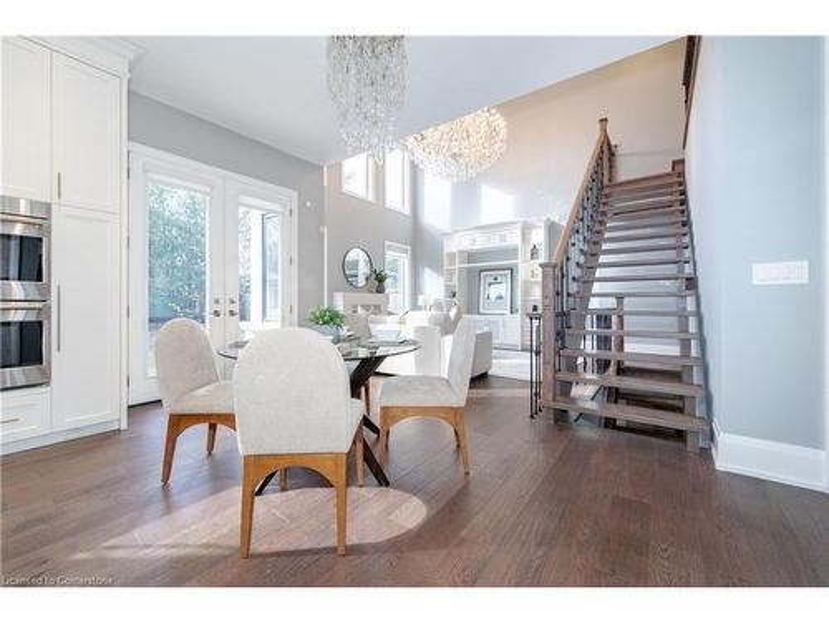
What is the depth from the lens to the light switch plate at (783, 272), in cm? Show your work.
Edge pixels: (751, 274), (809, 272)
Real size parallel to the image plane ≈ 30.4 cm
Size in the image = sqrt((809 - 751)^2 + (274 - 272)^2) = 58 px
Focal length ≈ 380 px
Depth = focal length * real size / size in the image = 380 * 30.4 / 58 = 199.2 cm
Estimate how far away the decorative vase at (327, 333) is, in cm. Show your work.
Edge pixels: (314, 324), (339, 342)
Real size parallel to the image plane ≈ 20.1 cm
Size in the image = sqrt((339 - 314)^2 + (342 - 324)^2) = 31 px
Depth = focal length * real size / size in the image = 380 * 20.1 / 31 = 246.4 cm
